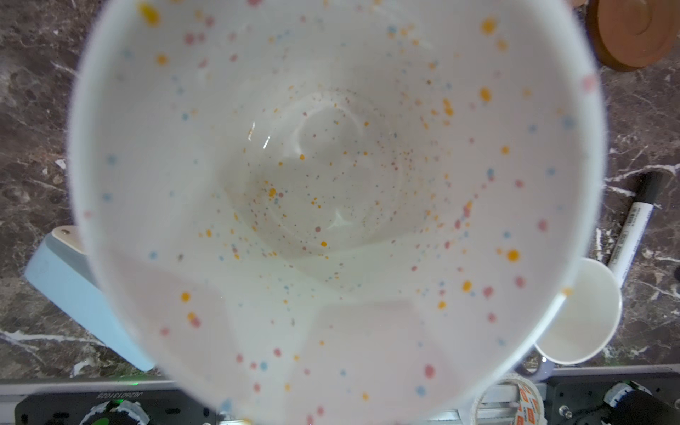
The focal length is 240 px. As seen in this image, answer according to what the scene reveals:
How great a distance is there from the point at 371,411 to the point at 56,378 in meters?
0.39

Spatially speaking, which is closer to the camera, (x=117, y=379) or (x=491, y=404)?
(x=117, y=379)

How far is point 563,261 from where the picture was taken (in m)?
0.04

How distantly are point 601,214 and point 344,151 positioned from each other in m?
0.37

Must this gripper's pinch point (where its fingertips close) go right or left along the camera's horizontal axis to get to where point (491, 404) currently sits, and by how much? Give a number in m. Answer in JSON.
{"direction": "right", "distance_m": 0.205}

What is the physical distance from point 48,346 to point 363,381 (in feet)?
1.24

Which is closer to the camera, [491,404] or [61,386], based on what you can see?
[61,386]

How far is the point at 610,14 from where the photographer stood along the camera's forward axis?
265mm

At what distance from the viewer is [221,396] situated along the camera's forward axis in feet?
0.16

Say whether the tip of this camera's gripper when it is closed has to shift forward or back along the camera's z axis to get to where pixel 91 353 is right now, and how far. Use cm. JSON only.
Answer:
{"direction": "forward", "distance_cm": 16.2}

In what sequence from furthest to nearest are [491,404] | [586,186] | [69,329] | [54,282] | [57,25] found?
1. [491,404]
2. [69,329]
3. [57,25]
4. [54,282]
5. [586,186]

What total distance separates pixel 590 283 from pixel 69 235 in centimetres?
47.6

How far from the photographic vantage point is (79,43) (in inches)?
9.16

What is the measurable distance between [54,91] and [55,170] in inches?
2.87

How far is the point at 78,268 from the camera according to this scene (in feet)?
0.67

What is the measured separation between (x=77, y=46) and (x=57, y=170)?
117 millimetres

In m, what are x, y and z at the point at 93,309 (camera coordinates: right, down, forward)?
(-0.197, 0.076, 0.197)

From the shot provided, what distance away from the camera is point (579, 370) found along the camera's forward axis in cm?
30.1

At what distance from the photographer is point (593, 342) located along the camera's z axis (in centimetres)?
20.8

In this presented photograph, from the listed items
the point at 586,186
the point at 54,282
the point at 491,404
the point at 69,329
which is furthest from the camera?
the point at 491,404

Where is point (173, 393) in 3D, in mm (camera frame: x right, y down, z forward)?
(-173, 187, 262)

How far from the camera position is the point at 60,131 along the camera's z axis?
237 millimetres

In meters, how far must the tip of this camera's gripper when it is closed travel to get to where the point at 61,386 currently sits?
0.35

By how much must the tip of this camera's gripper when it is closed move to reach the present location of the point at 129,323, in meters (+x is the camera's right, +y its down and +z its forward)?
(-0.036, -0.032, -0.051)

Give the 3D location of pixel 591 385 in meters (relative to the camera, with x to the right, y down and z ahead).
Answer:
(0.331, 0.205, 0.302)

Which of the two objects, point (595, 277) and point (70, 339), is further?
point (70, 339)

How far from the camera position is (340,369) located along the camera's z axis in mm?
60
